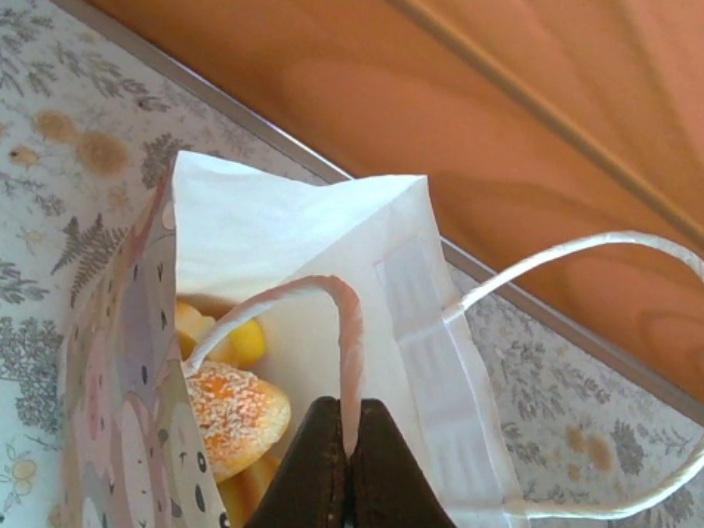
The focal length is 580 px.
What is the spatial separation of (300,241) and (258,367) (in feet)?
0.45

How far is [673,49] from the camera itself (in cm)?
45.5

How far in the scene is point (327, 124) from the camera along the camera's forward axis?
0.59m

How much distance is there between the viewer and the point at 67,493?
0.34m

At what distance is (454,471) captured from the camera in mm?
233

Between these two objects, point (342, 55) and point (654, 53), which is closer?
point (654, 53)

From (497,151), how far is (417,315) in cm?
37.8

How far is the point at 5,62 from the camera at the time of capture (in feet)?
1.43

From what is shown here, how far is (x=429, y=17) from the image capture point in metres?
0.47

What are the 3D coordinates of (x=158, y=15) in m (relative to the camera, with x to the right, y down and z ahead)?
(-0.182, -0.234, 0.522)

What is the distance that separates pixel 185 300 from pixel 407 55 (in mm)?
311

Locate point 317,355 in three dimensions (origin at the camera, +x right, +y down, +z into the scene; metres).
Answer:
(-0.020, 0.052, 0.335)

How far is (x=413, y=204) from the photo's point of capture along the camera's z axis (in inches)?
9.64

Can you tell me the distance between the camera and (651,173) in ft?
1.84

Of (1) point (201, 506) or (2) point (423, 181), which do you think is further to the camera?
(2) point (423, 181)

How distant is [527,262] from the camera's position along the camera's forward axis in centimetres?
22.5

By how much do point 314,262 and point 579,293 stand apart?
53.1 cm

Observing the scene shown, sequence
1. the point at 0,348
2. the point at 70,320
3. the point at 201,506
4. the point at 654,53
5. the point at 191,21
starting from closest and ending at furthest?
the point at 201,506 < the point at 0,348 < the point at 70,320 < the point at 654,53 < the point at 191,21

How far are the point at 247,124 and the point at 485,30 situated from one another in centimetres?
24.0

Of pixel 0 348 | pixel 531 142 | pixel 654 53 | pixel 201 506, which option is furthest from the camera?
pixel 531 142

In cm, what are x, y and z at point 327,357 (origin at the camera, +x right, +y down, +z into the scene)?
(-1.4, 5.2, 32.6)

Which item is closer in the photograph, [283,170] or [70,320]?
[70,320]

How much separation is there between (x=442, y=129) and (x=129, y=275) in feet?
1.38
